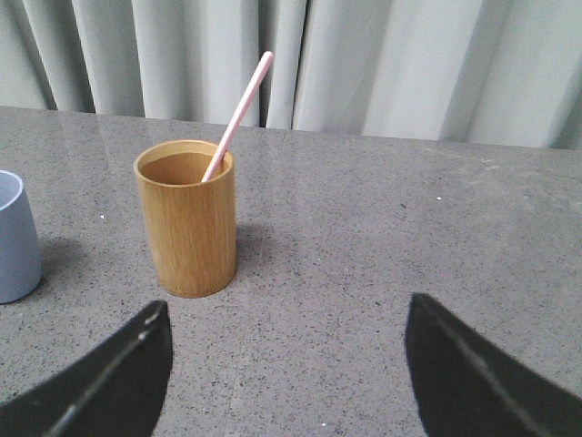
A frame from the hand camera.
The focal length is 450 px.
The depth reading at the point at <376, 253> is 493 mm.
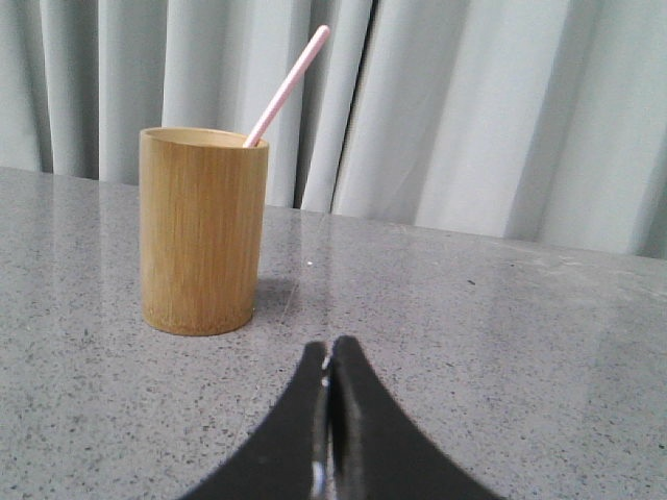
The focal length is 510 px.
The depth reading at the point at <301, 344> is 353 mm.
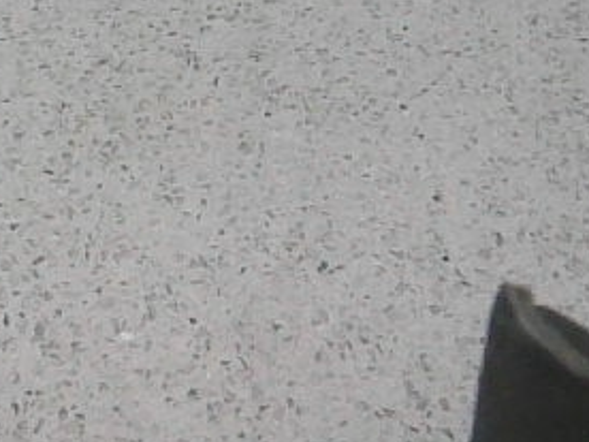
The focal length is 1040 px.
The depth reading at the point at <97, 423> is 259 mm.
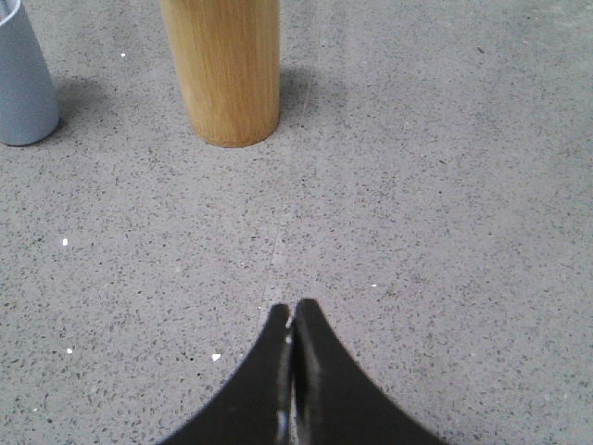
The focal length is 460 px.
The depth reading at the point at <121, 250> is 320 mm.
